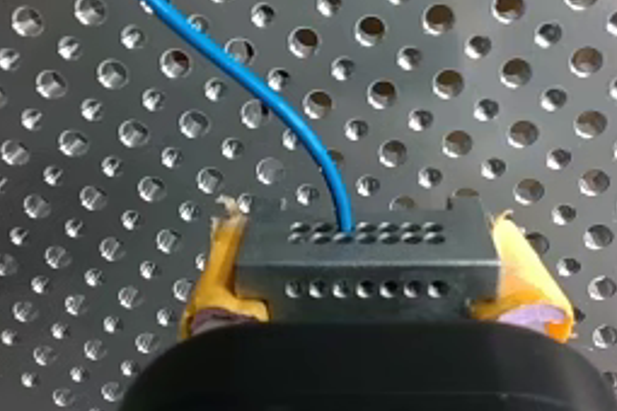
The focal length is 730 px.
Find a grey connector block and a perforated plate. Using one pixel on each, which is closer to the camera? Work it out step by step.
Grey connector block: at (398, 271), depth ≈ 10.9 cm
Perforated plate: at (548, 13), depth ≈ 20.8 cm
Compare the depths: 10.9 < 20.8
Closer to the camera: grey connector block
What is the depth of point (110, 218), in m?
0.245
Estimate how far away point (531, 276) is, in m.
0.117
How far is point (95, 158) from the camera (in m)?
0.236
